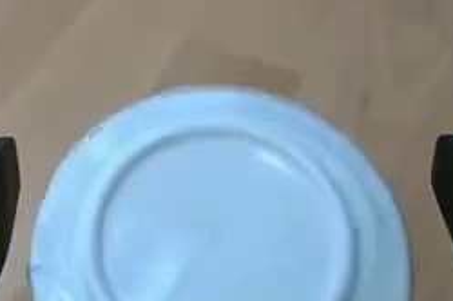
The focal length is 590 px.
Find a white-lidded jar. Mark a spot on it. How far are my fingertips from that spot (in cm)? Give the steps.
Where the fingertips would meet: pixel (220, 170), depth ≈ 11.0 cm
White-lidded jar: pixel (220, 267), depth ≈ 6.4 cm
Ahead = object depth − fingertip depth = 6.4 − 11.0 = -4.6 cm
Right of the fingertips ≈ -0.4 cm
Down from the fingertips ≈ 0.3 cm
Total distance = √(ahead² + right² + down²) = √((-4.6)² + (-0.4)² + 0.3²) = 4.6 cm
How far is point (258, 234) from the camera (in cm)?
6.6
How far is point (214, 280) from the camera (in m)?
0.063
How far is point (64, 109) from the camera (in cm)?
21.2
